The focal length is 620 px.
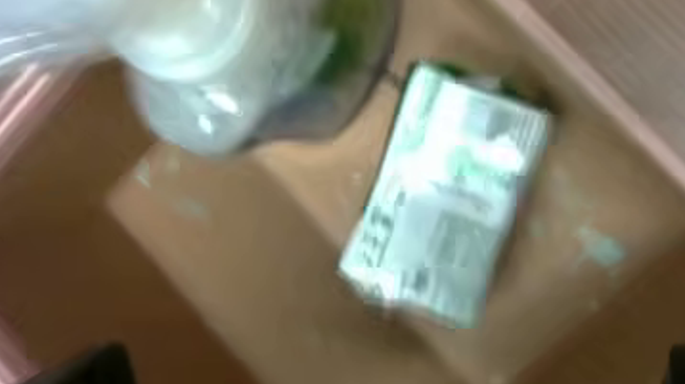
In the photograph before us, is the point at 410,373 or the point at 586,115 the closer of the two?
the point at 586,115

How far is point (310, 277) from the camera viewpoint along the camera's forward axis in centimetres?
28.6

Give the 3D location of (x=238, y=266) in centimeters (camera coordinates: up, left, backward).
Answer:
(-3.4, 4.7, -29.4)

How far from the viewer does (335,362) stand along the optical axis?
28.7 cm

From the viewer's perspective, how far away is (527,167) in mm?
235

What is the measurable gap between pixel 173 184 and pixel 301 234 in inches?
2.58

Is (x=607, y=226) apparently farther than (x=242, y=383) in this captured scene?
No

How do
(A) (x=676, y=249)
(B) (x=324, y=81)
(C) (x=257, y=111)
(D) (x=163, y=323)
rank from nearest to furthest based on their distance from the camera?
(C) (x=257, y=111)
(B) (x=324, y=81)
(A) (x=676, y=249)
(D) (x=163, y=323)

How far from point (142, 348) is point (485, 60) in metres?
0.178

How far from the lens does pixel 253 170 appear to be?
0.942 ft

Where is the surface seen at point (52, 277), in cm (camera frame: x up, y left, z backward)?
(-3.2, 10.7, -24.1)

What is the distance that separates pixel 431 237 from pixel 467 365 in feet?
0.217

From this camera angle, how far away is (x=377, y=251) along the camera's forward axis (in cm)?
25.0

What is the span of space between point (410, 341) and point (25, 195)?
0.165 meters

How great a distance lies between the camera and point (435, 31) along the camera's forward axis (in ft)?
0.848

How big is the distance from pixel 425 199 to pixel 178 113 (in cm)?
10.6

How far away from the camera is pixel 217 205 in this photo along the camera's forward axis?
29.3cm

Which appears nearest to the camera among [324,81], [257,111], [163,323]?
[257,111]

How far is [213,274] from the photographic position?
298mm

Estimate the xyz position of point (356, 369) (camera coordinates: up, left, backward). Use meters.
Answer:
(-0.079, -0.007, -0.285)

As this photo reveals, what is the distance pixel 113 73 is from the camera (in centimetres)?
21.5

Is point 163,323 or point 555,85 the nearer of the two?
point 555,85
